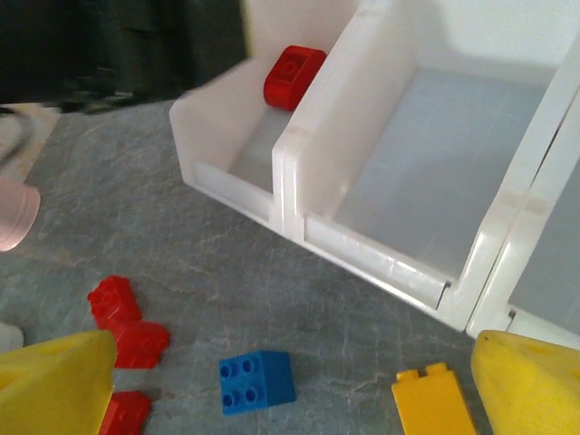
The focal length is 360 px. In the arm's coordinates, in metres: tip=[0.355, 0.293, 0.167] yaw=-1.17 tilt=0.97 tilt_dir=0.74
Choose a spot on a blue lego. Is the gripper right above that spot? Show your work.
Blue lego: at (256, 381)
Spot straight below the gripper: (402, 364)
Error right in the picture ≈ -0.078 m
Error up in the picture ≈ -0.008 m
Picture right, in the arm's axes = (cos(yaw), sin(yaw)) = (cos(-1.17), sin(-1.17)) = (0.390, -0.921)
Picture up, in the arm's axes = (-sin(yaw), cos(yaw)) = (0.921, 0.390)
Move = error right × picture right + error up × picture up = -0.078 × (0.390, -0.921) + (-0.008) × (0.921, 0.390) = (-0.038, 0.069) m
Target = tip + move = (0.355, 0.293) + (-0.038, 0.069) = (0.317, 0.362) m
Length of the move = √((-0.038)² + 0.069²) = 0.079 m
Lined up (within 0.02 m)? 0.079 ≥ 0.02, so no
